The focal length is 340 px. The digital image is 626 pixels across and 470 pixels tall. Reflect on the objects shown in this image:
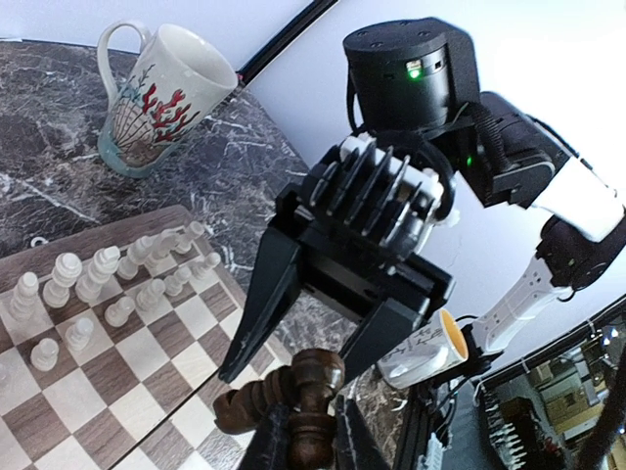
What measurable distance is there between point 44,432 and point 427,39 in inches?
11.38

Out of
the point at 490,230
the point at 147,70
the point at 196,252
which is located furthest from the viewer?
the point at 490,230

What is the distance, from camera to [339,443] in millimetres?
66

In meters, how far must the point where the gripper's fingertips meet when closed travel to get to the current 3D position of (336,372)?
0.015

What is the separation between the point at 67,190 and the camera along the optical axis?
0.794 ft

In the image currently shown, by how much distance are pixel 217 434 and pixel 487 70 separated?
2.531 feet

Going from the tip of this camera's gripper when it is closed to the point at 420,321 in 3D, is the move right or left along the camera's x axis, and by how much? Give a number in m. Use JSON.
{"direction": "right", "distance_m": 0.051}

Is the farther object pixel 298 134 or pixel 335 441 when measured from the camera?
pixel 298 134

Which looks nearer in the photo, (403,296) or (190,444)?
(403,296)

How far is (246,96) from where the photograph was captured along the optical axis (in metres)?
0.676

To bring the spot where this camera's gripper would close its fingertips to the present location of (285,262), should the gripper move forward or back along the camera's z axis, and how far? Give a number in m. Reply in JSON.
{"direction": "forward", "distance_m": 0.065}

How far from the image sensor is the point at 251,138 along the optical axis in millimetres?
577

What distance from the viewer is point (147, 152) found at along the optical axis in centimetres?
28.8

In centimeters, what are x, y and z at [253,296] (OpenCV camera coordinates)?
(-2.4, 2.8, 15.6)

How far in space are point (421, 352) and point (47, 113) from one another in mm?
536

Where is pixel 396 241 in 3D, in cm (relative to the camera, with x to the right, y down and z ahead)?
(2.3, 0.1, 8.2)

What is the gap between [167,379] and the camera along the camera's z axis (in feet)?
0.670

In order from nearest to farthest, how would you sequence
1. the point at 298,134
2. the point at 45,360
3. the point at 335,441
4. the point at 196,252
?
1. the point at 335,441
2. the point at 45,360
3. the point at 196,252
4. the point at 298,134

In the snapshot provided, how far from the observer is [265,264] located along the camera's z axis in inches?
6.23

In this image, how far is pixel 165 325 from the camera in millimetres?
229

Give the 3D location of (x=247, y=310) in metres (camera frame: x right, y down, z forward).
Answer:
(-0.027, 0.035, 0.155)

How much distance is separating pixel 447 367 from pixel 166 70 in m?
0.490

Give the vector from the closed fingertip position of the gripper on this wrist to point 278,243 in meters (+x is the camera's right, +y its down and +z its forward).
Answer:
(-0.015, -0.051, 0.067)

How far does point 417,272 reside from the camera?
0.520ft

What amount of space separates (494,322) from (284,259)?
446mm

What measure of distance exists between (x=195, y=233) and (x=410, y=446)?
42.1 cm

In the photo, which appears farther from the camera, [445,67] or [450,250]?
[450,250]
